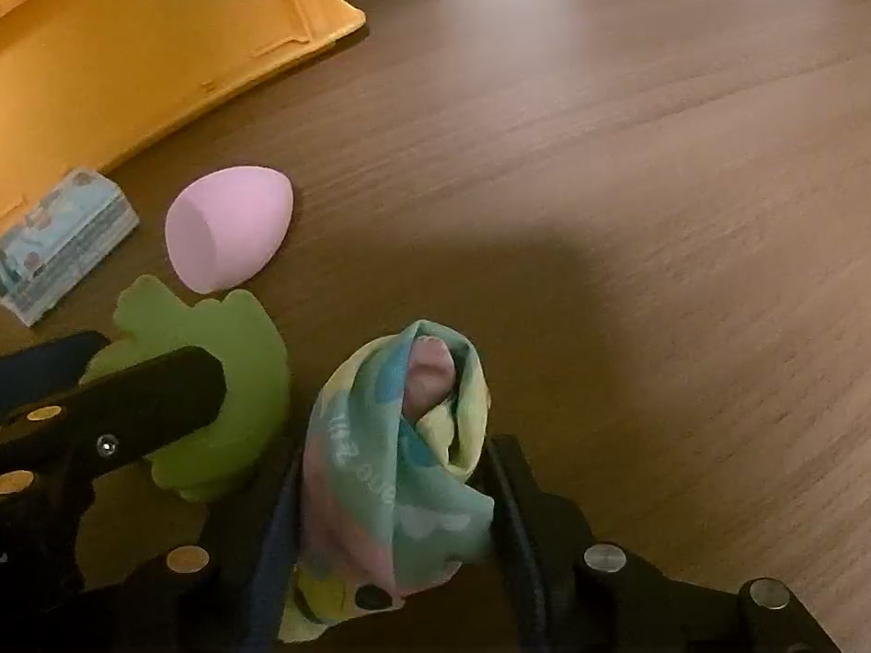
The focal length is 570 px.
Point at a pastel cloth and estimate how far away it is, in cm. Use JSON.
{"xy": [392, 512], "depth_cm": 8.7}
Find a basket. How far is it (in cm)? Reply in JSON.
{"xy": [120, 18], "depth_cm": 23.4}
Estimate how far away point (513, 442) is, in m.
0.106
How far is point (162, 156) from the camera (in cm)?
27.3
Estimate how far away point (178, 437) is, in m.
0.116
